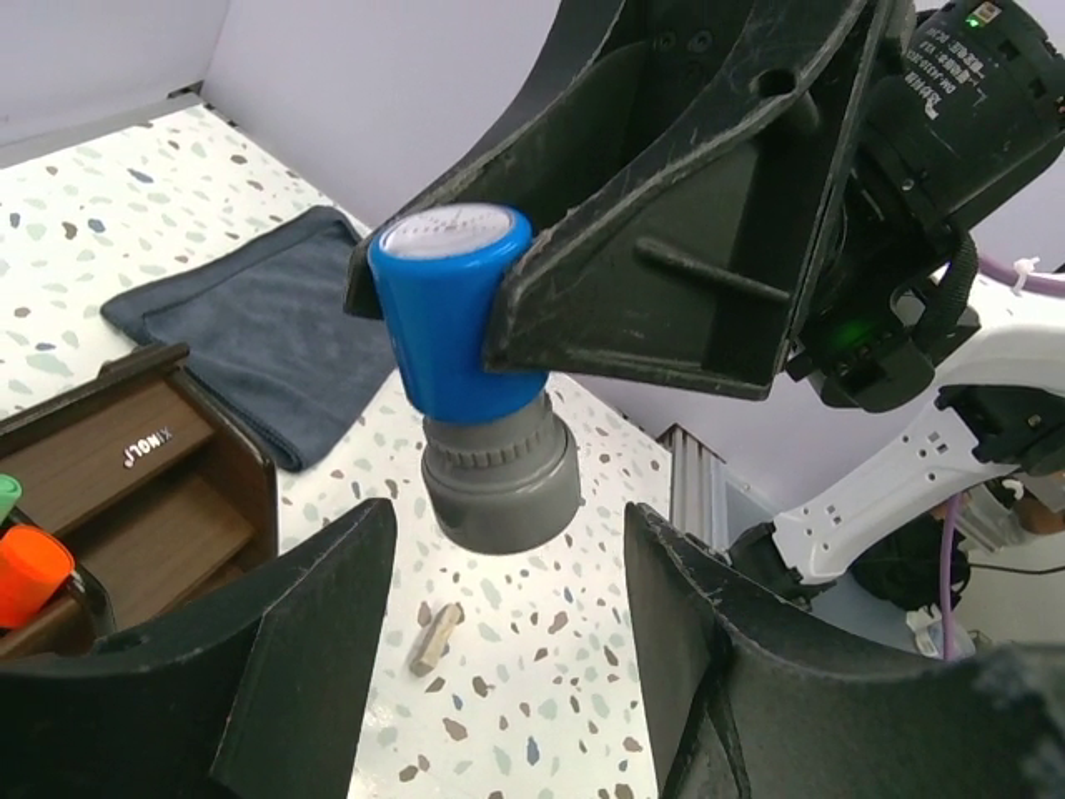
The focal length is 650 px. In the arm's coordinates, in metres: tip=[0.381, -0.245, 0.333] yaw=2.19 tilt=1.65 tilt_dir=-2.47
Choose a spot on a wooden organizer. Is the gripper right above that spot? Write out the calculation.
Wooden organizer: at (168, 516)
Going straight down, the gripper lands at: (507, 511)
Gap right in the image ≈ -0.070 m
Gap up in the image ≈ 0.117 m
Image right, in the arm's axes = (cos(yaw), sin(yaw)) = (cos(2.19), sin(2.19)) = (-0.580, 0.814)
Image up, in the arm's axes = (-sin(yaw), cos(yaw)) = (-0.814, -0.580)
Move = gap right × image right + gap up × image up = -0.070 × (-0.580, 0.814) + 0.117 × (-0.814, -0.580) = (-0.055, -0.125) m
Goal = tip + move = (0.381, -0.245) + (-0.055, -0.125) = (0.326, -0.370) m
Distance to move = √((-0.055)² + (-0.125)²) = 0.137 m
Lined up (within 0.02 m)? 0.137 ≥ 0.02, so no
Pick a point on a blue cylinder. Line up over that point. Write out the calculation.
Blue cylinder: at (441, 258)
Going straight down, the gripper lands at: (507, 511)
Gap right in the image ≈ -0.044 m
Gap up in the image ≈ -0.005 m (as if seen from straight overhead; perspective puts the point's pixel above the landing spot)
Image right, in the arm's axes = (cos(yaw), sin(yaw)) = (cos(2.19), sin(2.19)) = (-0.580, 0.814)
Image up, in the arm's axes = (-sin(yaw), cos(yaw)) = (-0.814, -0.580)
Move = gap right × image right + gap up × image up = -0.044 × (-0.580, 0.814) + (-0.005) × (-0.814, -0.580) = (0.030, -0.033) m
Goal = tip + move = (0.381, -0.245) + (0.030, -0.033) = (0.411, -0.278) m
Distance to move = √(0.030² + (-0.033)²) = 0.045 m
Already lined up (within 0.02 m)? 0.045 ≥ 0.02, so no
